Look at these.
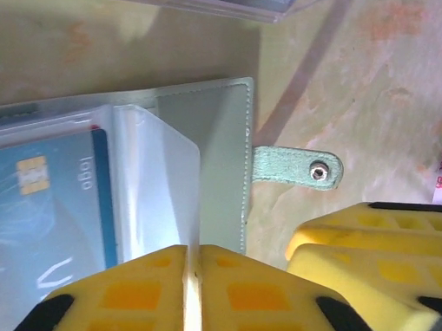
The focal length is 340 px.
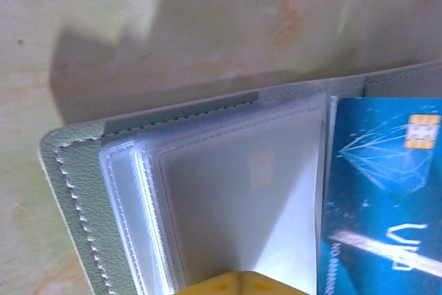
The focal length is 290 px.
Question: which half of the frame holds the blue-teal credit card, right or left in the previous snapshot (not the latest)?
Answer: left

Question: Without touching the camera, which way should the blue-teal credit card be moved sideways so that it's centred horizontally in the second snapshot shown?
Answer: left

